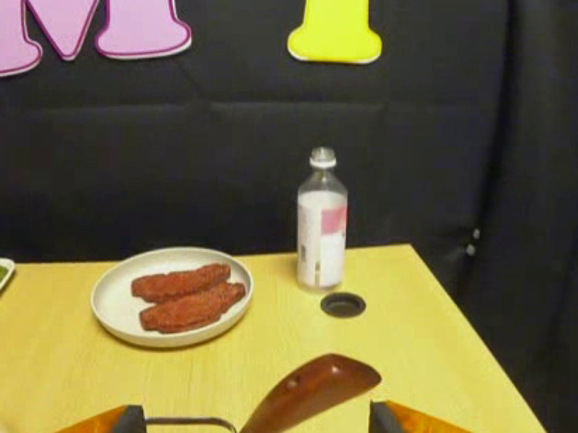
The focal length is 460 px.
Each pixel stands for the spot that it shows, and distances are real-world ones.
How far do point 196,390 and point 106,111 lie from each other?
50.3 cm

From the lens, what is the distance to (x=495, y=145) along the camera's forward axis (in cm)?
82.8

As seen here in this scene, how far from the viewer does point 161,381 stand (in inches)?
16.14

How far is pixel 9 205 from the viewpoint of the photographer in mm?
685

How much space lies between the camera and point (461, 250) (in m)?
0.918

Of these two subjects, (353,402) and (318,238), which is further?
(318,238)

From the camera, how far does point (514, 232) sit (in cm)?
80.6

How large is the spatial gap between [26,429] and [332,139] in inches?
25.72

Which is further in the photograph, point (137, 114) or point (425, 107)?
point (425, 107)

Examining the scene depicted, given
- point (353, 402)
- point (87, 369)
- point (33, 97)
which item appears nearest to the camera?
point (353, 402)

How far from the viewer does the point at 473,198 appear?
0.869m

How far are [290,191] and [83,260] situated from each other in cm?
39.9

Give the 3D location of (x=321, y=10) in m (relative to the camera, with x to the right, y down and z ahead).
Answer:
(0.057, -0.376, 0.660)

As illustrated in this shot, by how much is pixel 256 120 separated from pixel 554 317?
0.672m

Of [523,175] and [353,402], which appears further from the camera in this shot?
[523,175]

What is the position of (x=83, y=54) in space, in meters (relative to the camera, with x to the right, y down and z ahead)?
(-0.317, -0.290, 0.613)

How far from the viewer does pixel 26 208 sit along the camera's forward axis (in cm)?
69.4

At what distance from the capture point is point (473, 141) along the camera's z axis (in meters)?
0.815

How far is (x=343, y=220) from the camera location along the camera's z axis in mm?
541

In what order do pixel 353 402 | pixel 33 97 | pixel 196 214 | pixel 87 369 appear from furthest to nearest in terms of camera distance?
1. pixel 196 214
2. pixel 33 97
3. pixel 87 369
4. pixel 353 402

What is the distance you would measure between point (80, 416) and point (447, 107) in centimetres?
78.0

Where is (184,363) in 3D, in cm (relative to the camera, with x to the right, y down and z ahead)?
(-10.6, 17.4, 43.8)

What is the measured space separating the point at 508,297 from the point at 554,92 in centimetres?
45.8
